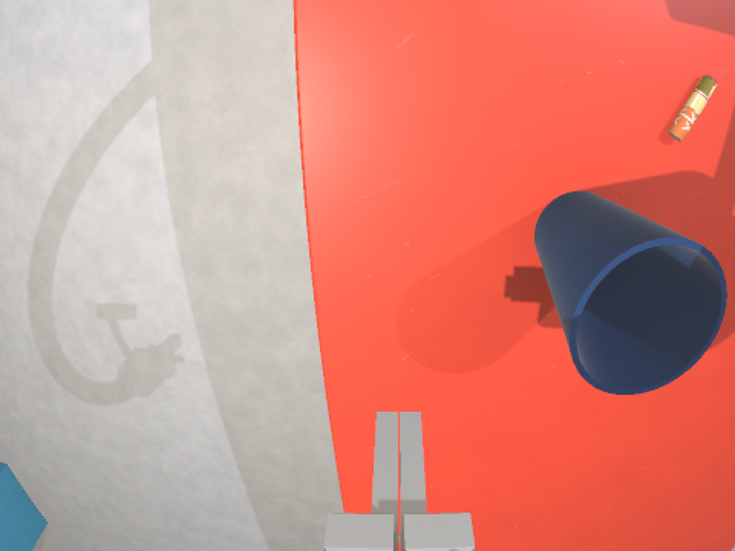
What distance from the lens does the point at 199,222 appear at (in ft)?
3.081

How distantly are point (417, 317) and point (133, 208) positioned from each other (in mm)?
853

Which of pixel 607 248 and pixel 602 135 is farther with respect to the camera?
pixel 602 135

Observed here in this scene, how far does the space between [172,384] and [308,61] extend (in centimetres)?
109.6

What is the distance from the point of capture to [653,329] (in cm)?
20.5

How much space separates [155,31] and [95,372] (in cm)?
89.5

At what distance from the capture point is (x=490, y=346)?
302 mm

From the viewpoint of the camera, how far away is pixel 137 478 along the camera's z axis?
1341mm

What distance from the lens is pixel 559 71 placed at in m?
0.225

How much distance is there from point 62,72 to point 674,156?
1087mm

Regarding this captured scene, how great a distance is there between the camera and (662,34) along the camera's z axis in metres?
0.207

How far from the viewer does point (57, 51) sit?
2.592ft

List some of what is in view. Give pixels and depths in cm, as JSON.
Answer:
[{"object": "cup", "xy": [634, 300], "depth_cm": 22.6}, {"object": "battery", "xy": [692, 107], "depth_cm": 21.4}]

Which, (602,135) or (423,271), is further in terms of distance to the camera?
(423,271)

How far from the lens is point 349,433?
1.130 ft

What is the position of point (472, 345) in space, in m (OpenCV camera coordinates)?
(0.069, 0.046, 0.302)

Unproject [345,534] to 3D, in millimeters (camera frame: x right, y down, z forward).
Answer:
(-7, 65, 107)
